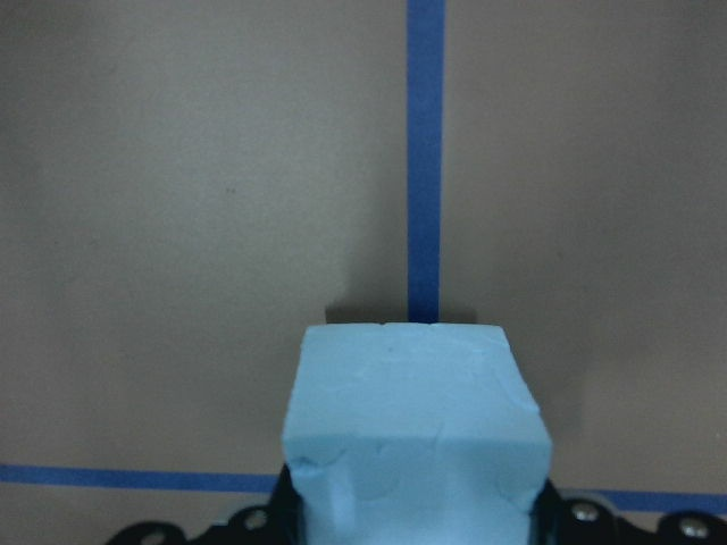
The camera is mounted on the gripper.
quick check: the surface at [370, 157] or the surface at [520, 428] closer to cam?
the surface at [520, 428]
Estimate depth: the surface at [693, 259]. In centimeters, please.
15.9 centimetres
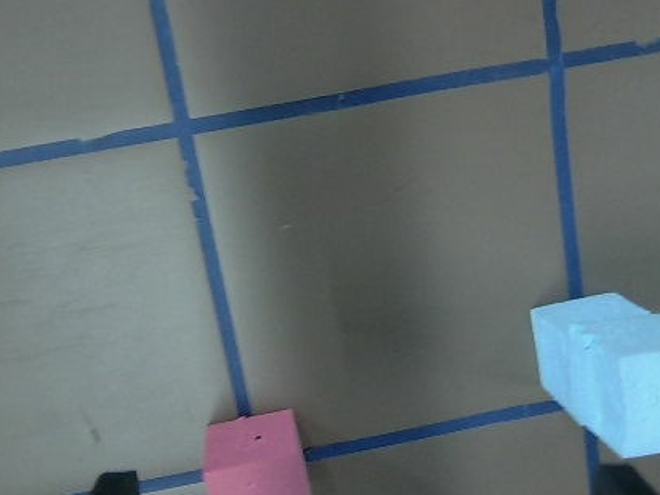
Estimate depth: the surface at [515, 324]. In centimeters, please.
51.6 centimetres
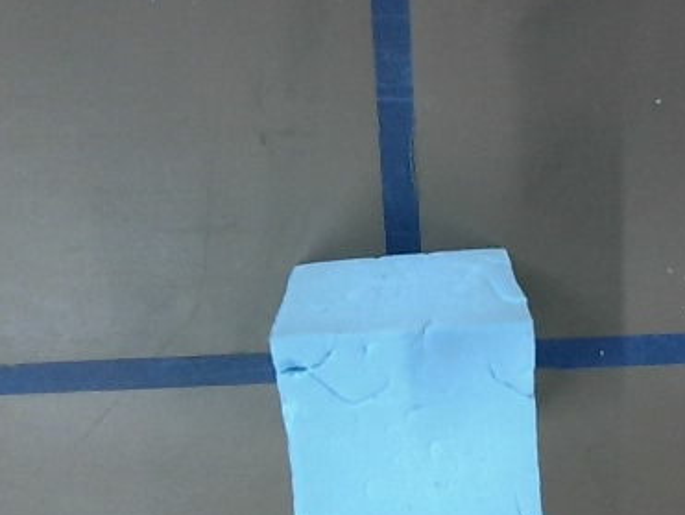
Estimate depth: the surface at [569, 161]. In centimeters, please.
23.4 centimetres
